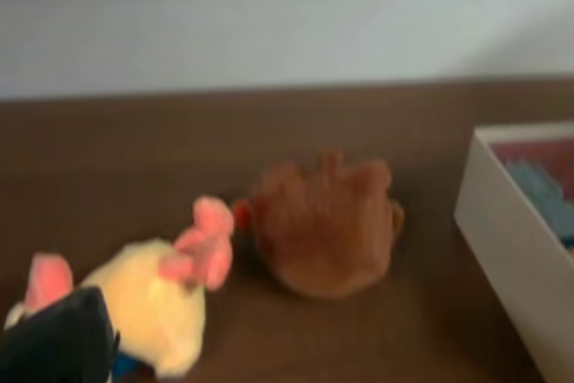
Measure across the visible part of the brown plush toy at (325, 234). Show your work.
True size ≈ 9.3 cm
Endpoints: (304, 168), (345, 294)
Size in pixels = sqrt((345 - 304)^2 + (294 - 168)^2) = 133 px
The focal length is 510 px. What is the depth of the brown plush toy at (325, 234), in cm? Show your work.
Distance from the camera = focal length * true size / size in pixels = 510 * 9.3 / 133 = 35.7 cm
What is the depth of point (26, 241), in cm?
39.2
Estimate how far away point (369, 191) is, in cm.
35.0
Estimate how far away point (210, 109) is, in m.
0.574
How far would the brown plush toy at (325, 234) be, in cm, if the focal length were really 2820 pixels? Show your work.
Distance from the camera = focal length * true size / size in pixels = 2820 * 9.3 / 133 = 197.2 cm
